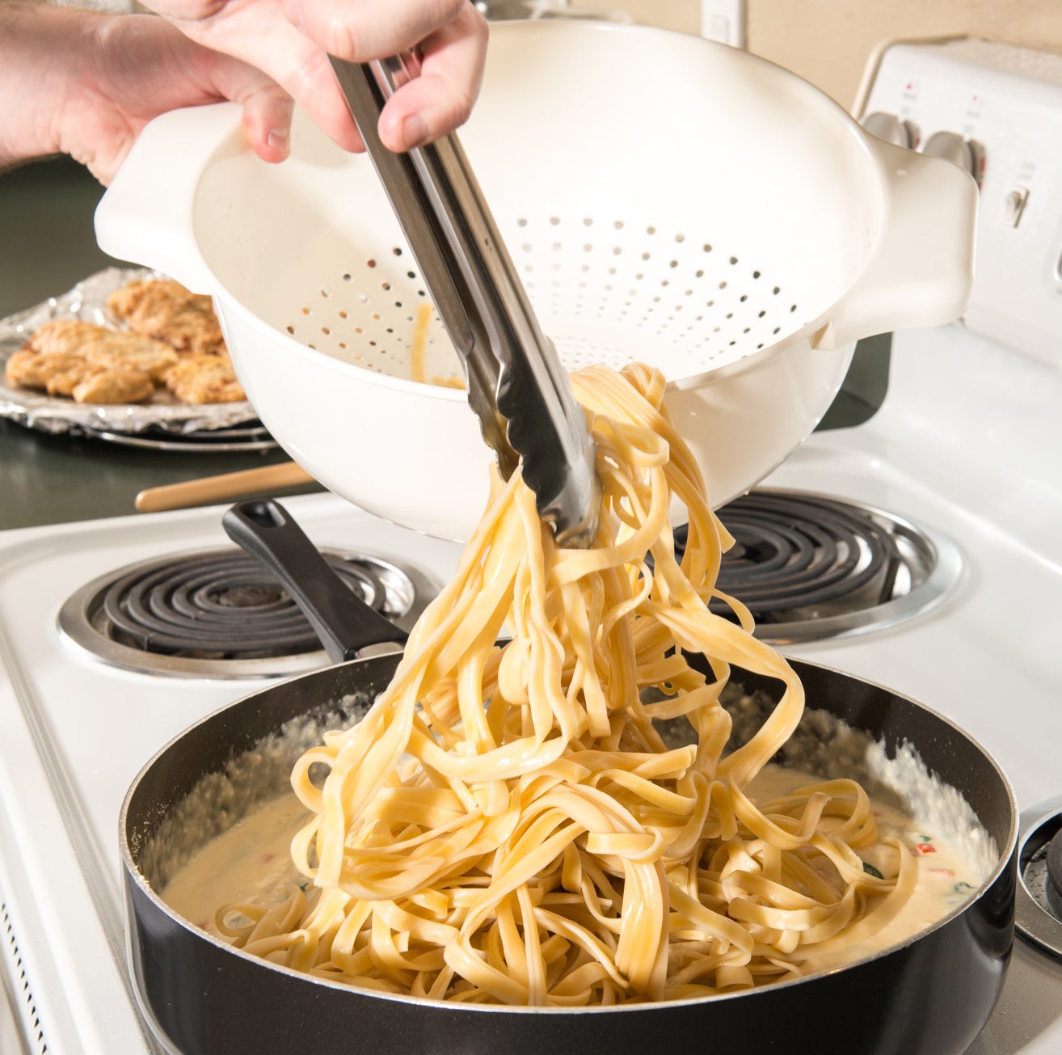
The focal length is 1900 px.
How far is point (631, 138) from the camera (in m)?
0.787
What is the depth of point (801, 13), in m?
1.155
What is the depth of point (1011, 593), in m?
0.906
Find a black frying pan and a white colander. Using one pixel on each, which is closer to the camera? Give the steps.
Black frying pan: at (757, 1020), depth: about 51.8 cm
White colander: at (594, 244), depth: about 80.6 cm
Compare the depths: 51.8 < 80.6
Answer: black frying pan
